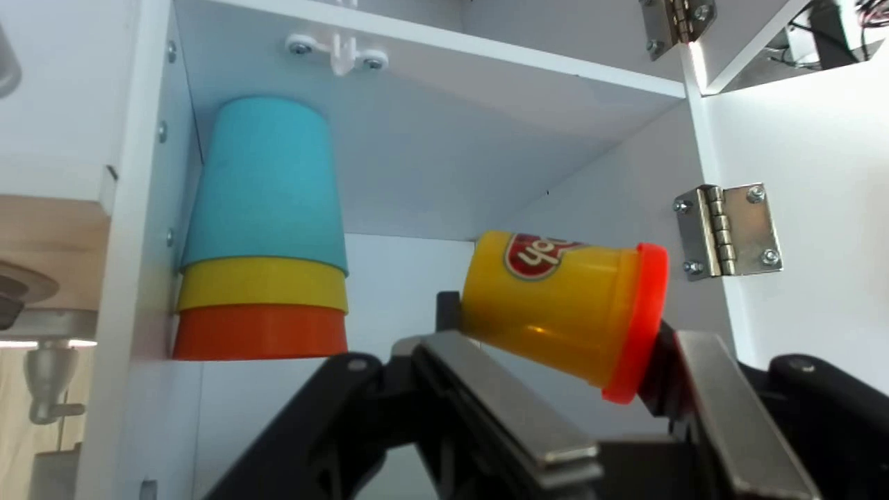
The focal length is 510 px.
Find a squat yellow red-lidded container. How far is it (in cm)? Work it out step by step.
Pixel: (555, 301)
Opposite edges: (466, 275), (657, 330)
Span in the image = √((657 − 466)² + (330 − 275)²) = 199 px
True span ≈ 5.7 cm
Depth = focal length × true span / span in the image = 510 × 5.7 / 199 = 14.6 cm
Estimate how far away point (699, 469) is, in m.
0.082
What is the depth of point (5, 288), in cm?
23.3
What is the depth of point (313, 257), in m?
0.224
